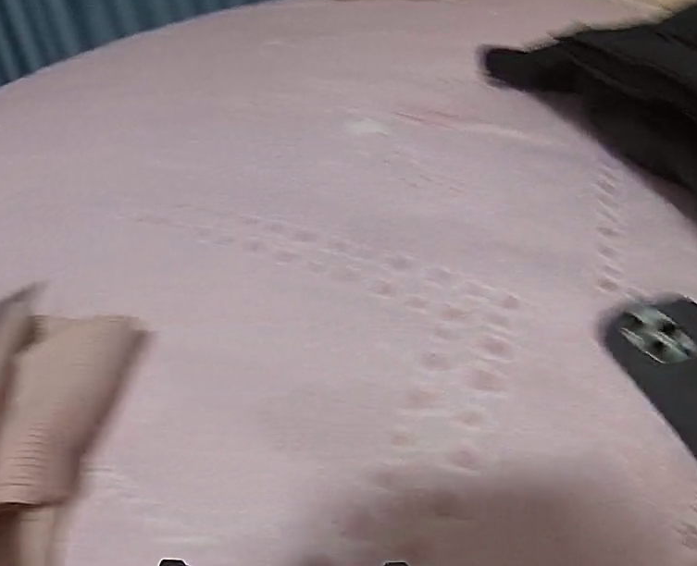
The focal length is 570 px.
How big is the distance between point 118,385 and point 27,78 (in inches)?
58.19

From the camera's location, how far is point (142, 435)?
261 mm

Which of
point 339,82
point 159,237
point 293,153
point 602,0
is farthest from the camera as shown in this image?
point 602,0

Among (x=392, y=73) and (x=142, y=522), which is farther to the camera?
(x=392, y=73)

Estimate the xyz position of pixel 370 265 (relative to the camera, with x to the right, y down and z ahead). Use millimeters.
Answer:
(14, -11, 357)

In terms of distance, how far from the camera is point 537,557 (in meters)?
0.189

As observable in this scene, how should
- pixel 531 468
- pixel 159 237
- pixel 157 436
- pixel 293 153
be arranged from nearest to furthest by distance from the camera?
pixel 531 468
pixel 157 436
pixel 159 237
pixel 293 153

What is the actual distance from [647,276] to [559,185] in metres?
0.124

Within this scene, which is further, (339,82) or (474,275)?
(339,82)

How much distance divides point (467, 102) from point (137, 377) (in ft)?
1.509

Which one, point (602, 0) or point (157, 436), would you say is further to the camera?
point (602, 0)

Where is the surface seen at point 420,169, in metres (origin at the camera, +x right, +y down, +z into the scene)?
(0.059, -0.094, 0.463)

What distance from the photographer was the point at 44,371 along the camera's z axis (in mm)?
288

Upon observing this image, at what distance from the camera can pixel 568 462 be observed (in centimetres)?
22.4

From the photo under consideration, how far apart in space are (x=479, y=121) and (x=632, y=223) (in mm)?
213

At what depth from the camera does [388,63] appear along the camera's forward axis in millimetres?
750

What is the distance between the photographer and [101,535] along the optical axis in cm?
21.4

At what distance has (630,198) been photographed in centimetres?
40.8

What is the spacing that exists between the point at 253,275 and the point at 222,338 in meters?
0.060

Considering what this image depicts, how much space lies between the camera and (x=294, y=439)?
25.0cm

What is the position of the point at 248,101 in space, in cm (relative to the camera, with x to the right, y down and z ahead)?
(-11.5, -22.9, 67.8)

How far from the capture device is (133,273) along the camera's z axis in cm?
38.8

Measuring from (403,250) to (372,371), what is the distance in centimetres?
11.0
